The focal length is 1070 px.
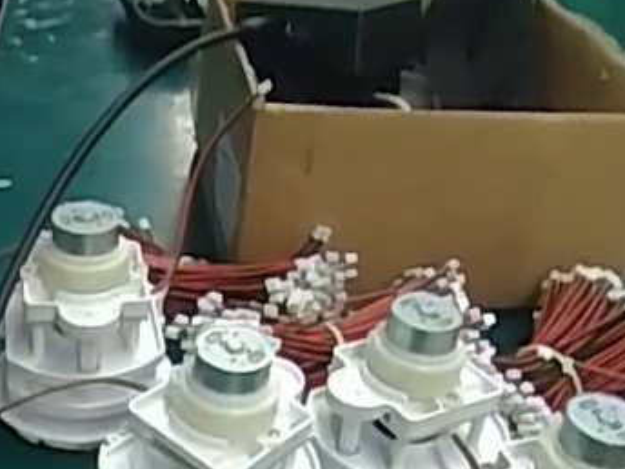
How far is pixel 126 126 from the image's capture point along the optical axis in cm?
63.1

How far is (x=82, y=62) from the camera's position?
724mm

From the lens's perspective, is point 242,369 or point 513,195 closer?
point 242,369

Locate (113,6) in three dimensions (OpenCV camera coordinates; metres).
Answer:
(-0.155, -0.177, 0.821)

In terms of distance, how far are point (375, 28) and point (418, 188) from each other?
0.102 m

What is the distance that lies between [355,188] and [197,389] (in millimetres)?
166

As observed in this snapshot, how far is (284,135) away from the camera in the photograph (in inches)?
17.49

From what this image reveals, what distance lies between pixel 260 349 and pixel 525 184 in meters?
0.203

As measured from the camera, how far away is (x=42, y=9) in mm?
806

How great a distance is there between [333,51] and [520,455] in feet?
0.811

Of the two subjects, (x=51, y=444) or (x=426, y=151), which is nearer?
(x=51, y=444)

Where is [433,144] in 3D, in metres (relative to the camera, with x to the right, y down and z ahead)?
(0.052, -0.038, 0.458)

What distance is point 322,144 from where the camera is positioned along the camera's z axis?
44.8 cm

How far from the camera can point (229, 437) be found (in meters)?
0.321

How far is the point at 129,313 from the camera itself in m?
0.383

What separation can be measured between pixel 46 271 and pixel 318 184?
0.132 metres

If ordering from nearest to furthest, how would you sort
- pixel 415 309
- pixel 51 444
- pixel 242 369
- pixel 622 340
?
1. pixel 242 369
2. pixel 415 309
3. pixel 51 444
4. pixel 622 340

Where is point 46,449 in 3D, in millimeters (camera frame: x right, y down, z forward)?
(-100, 81, 396)

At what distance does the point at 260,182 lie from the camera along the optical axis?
45.9cm

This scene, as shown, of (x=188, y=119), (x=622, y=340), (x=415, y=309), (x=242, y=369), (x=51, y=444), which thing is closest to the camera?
(x=242, y=369)

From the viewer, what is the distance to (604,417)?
32.0cm

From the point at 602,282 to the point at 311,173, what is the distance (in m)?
0.135

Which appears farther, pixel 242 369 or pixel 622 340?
pixel 622 340
